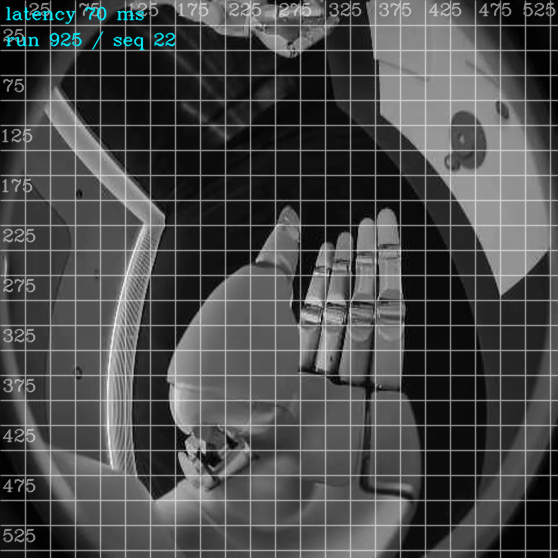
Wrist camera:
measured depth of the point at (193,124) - 96.3 centimetres
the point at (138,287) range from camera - 132.6 centimetres
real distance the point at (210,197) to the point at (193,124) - 54.2 centimetres
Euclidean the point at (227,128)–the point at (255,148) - 27.9 centimetres
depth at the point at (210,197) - 127.4 centimetres
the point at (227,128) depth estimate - 105.1 centimetres
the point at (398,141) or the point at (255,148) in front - The point at (398,141)
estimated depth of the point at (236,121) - 101.3 centimetres
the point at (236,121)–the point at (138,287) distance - 165.2 centimetres
